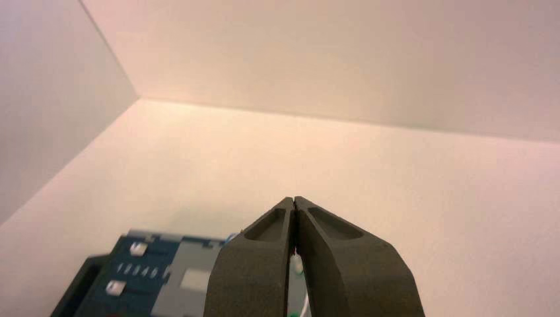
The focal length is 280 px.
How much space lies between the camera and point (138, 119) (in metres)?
0.747

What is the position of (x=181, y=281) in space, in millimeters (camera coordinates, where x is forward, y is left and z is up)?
(378, 130, -169)

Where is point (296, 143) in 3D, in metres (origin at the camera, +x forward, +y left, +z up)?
(0.580, -0.038, 0.027)

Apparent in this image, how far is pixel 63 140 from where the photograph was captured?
66.6cm

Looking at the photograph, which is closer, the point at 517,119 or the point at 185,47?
the point at 517,119

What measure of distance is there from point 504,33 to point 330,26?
24.8 cm

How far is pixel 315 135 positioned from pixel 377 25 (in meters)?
0.232

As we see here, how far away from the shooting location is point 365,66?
499 mm

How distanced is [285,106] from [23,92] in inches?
21.86

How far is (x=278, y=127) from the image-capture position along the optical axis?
62.5 centimetres

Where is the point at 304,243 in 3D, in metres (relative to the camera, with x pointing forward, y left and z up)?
(0.116, -0.011, -0.036)

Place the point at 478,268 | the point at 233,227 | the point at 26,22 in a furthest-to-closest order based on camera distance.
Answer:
the point at 26,22
the point at 233,227
the point at 478,268

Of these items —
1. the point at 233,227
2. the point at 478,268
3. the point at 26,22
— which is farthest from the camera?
the point at 26,22

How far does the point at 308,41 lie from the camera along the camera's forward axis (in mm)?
502

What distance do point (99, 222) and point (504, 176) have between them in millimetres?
711

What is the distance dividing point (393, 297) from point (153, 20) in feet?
2.232

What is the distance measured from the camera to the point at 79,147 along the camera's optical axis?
27.54 inches

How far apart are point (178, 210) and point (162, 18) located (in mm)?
396

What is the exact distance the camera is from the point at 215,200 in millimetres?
512

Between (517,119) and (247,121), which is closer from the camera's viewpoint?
(517,119)

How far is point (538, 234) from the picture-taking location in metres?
0.379

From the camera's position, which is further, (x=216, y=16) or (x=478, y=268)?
(x=216, y=16)

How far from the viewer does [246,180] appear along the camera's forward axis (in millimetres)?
532
